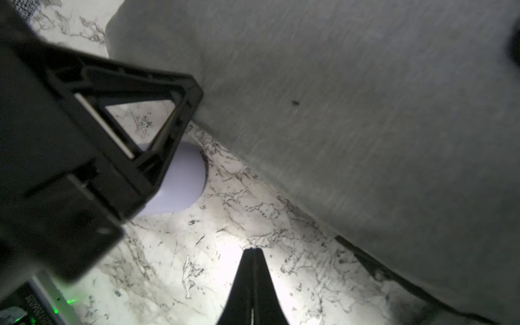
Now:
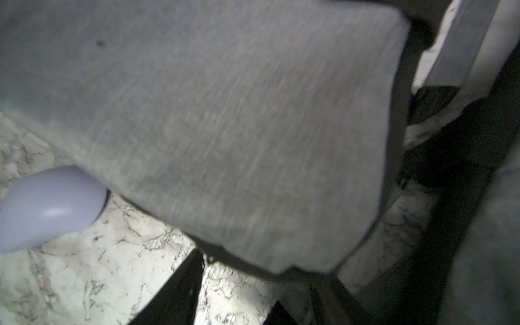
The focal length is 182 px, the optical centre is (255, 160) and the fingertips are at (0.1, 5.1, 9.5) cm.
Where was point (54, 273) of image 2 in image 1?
[148, 246]
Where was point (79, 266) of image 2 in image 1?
[175, 245]
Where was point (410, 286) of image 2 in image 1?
out of view
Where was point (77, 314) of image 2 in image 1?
[177, 291]
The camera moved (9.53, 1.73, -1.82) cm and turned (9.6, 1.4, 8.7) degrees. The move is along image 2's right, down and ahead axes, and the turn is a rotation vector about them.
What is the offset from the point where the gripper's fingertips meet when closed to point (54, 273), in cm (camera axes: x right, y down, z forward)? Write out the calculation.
In image 1: (148, 246)
Lens distortion: small
Without the rotation = (148, 246) rotated by (-9.6, -1.4, -8.7) degrees = (148, 307)
Parallax in x = 148 - 54 = 94 px
Pixels from centre = 148 - 255 = -107 px
Depth = (focal length * move right - pixels from centre * move ahead) / parallax = (182 * 9.53 - (-107) * (-1.82)) / 94 = (1734.46 - 194.74) / 94 = 1539.72 / 94 = 16.4 cm
Right of the camera: about -18.1 cm
Down from the camera: about 9.5 cm
Offset = (right, down, depth) - fingertips = (-18.1, 9.5, 16.4) - (0.1, 5.1, 9.5) = (-18.2, 4.4, 6.9) cm
Between the fingers? no
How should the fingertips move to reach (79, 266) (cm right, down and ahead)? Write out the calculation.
In image 1: (175, 245)
Lens distortion: small
Without the rotation = (175, 245) rotated by (-9.6, -1.4, -8.7) degrees = (179, 300)
Parallax in x = 179 - 79 = 100 px
Pixels from centre = 179 - 255 = -76 px
Depth = (focal length * move right - pixels from centre * move ahead) / parallax = (182 * 9.53 - (-76) * (-1.82)) / 100 = (1734.46 - 138.32) / 100 = 1596.14 / 100 = 16.0 cm
Right of the camera: about -15.5 cm
Down from the camera: about 8.7 cm
Offset = (right, down, depth) - fingertips = (-15.5, 8.7, 16.0) - (0.1, 5.1, 9.5) = (-15.6, 3.6, 6.5) cm
Between the fingers? no
